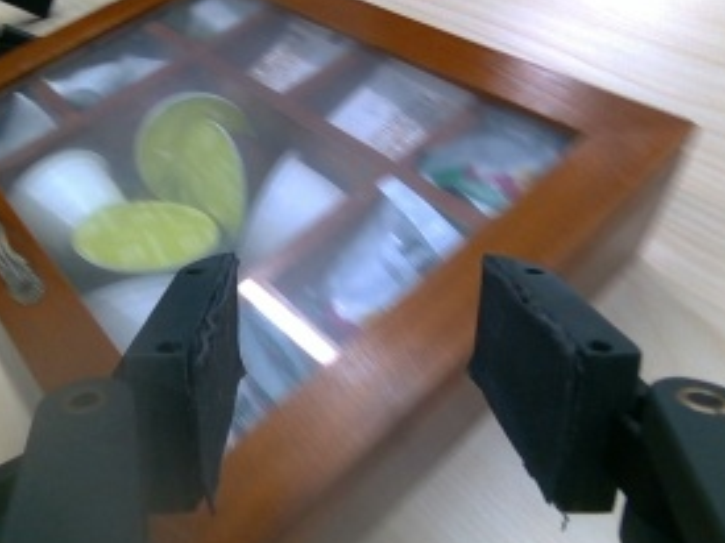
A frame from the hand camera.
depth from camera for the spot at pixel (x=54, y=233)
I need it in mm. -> 198mm
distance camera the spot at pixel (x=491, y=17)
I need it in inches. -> 13.8in
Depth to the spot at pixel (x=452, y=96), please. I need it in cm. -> 22.3cm
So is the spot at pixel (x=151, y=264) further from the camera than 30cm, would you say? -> No
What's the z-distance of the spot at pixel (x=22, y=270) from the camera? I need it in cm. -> 17.9cm
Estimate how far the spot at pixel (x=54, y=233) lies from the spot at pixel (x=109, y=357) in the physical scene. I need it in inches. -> 2.6in
